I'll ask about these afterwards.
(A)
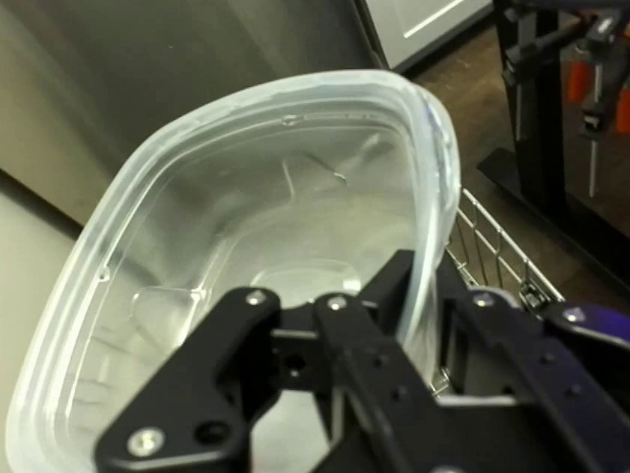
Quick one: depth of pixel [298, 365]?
4.1 inches
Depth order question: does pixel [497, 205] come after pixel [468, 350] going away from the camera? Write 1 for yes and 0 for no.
1
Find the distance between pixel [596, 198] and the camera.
52.7 inches
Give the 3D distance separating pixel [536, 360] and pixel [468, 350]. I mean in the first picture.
1.1 inches
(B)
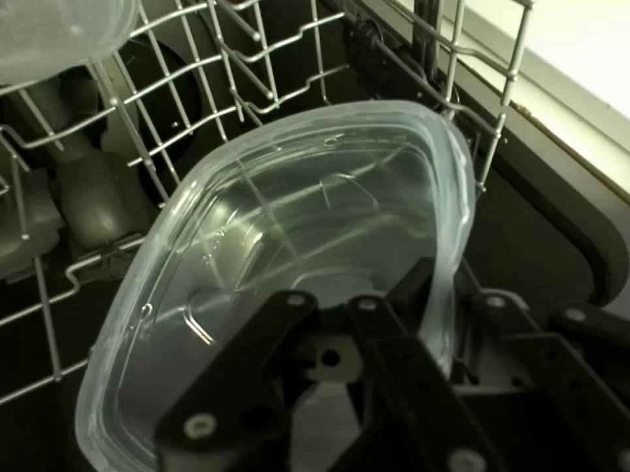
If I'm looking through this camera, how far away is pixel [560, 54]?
13.8 inches
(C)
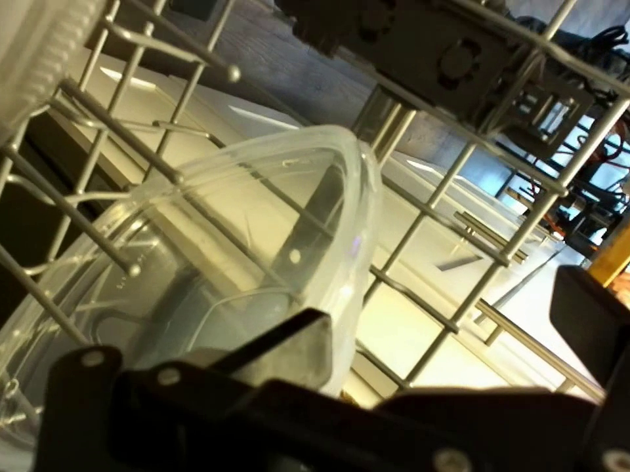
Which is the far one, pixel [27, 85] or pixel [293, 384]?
Pixel [27, 85]
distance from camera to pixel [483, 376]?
16.6 inches
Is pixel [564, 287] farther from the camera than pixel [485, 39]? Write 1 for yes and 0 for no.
0
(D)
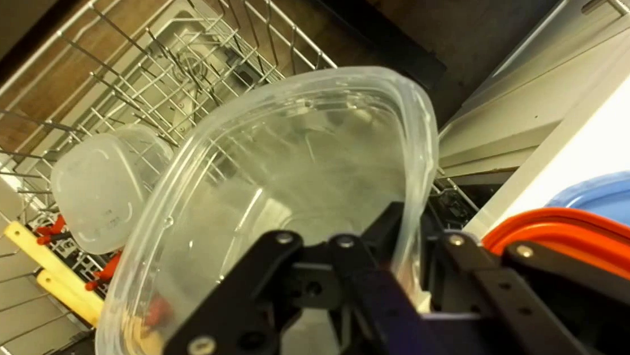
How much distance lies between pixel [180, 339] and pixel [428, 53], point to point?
47.7 inches
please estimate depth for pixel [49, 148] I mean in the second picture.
13.9 inches
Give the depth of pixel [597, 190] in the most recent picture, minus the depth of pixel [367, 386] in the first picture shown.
6.1 inches
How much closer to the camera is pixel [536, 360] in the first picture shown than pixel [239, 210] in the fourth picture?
5.0 inches
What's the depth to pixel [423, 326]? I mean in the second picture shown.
4.6 inches
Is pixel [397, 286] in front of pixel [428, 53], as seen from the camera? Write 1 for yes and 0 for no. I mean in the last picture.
1
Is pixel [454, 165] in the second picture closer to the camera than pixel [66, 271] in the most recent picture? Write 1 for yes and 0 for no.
1
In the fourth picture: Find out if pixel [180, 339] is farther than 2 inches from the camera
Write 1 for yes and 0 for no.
1
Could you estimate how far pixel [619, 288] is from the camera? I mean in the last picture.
4.0 inches
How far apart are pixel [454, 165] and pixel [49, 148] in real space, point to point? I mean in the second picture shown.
11.9 inches
